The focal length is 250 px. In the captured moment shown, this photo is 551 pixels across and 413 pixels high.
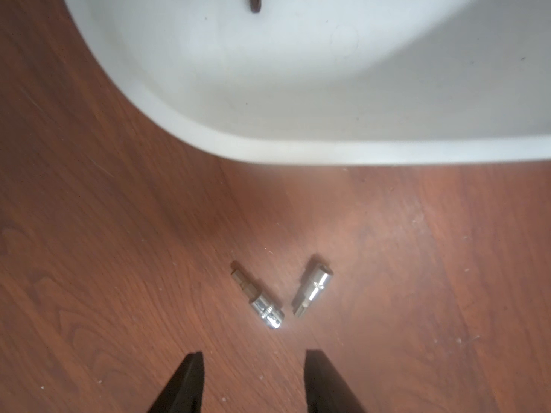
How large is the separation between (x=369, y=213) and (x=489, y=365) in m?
0.124

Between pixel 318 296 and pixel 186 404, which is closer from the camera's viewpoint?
pixel 186 404

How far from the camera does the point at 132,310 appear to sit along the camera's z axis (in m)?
0.155

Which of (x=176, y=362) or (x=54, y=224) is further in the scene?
(x=176, y=362)

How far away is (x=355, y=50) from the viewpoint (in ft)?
0.400

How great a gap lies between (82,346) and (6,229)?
0.085 m

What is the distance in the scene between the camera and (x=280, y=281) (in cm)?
15.2

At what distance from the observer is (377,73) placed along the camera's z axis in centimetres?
12.4

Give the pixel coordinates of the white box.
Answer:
(291,149)

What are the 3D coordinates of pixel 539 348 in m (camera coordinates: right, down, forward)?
(0.159, 0.080, 0.163)

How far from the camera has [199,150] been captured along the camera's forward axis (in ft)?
0.438

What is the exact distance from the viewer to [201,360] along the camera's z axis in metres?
0.085

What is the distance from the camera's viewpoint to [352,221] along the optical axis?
0.472ft

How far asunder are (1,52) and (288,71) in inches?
5.75

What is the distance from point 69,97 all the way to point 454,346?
0.259m

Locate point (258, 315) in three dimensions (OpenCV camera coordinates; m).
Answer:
(-0.011, 0.064, 0.156)

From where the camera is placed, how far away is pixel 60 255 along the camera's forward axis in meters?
0.146

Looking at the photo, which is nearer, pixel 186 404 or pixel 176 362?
pixel 186 404

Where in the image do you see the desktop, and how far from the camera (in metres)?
[57, 257], 0.146 metres
